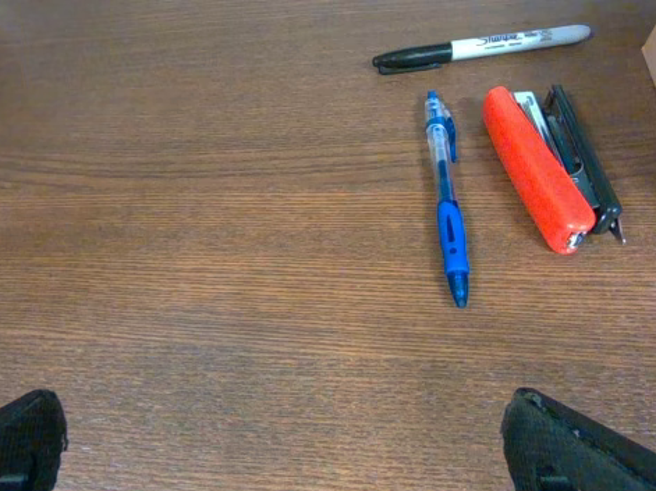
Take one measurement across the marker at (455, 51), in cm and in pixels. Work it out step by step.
Actual span ≈ 13.6 cm
Endpoints: (375, 65), (590, 30)
Apparent span = √((590 − 375)² + (65 − 30)²) = 218 px
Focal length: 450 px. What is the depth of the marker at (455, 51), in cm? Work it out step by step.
Distance from the camera = focal length × actual span ÷ apparent span = 450 × 13.6 ÷ 218 = 28.1 cm
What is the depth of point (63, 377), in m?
0.222
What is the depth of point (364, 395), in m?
0.195
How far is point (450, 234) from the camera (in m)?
0.219
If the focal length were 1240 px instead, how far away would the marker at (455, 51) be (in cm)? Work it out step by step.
Distance from the camera = focal length × actual span ÷ apparent span = 1240 × 13.6 ÷ 218 = 77.4 cm
